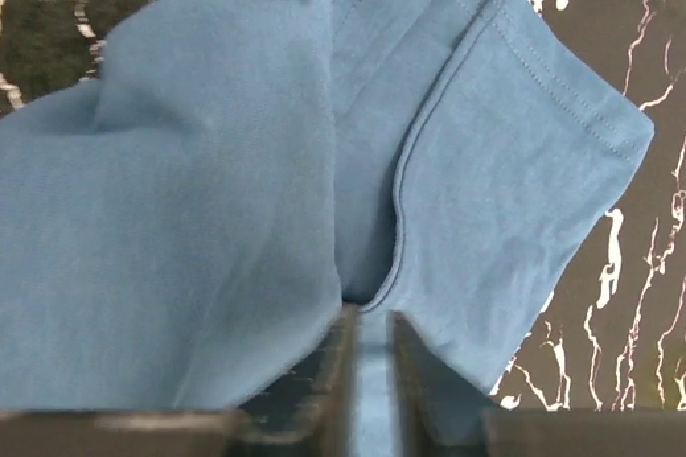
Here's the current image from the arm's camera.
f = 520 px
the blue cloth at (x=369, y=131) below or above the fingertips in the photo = above
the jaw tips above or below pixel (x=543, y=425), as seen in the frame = above
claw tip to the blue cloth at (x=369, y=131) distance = 0.078 metres
